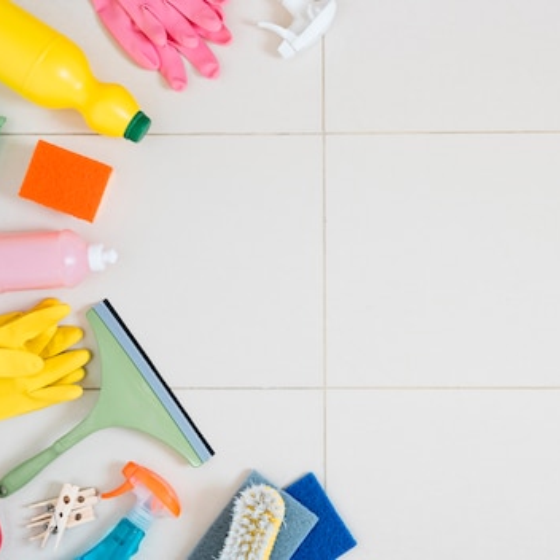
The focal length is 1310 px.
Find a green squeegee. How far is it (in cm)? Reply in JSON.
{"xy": [121, 403], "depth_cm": 147.3}
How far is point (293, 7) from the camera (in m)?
1.49
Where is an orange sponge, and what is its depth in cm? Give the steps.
Position in the image: (66, 180)
Edge pixels: (29, 167), (102, 194)
Span in the image = √((102 − 29)² + (194 − 167)²) = 78 px
Real span ≈ 8.7 cm
Depth = focal length × real span / span in the image = 1310 × 8.7 / 78 = 146.1 cm
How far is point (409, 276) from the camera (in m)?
1.51
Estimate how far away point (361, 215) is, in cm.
150.8
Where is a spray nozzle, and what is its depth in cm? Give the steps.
Position in the image: (148, 489)
Edge pixels: (123, 474), (180, 506)
Span in the image = √((180 − 123)² + (506 − 474)²) = 65 px
Real span ≈ 7.4 cm
Depth = focal length × real span / span in the image = 1310 × 7.4 / 65 = 149.1 cm
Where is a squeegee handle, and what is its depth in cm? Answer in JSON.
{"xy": [42, 460], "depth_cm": 146.4}
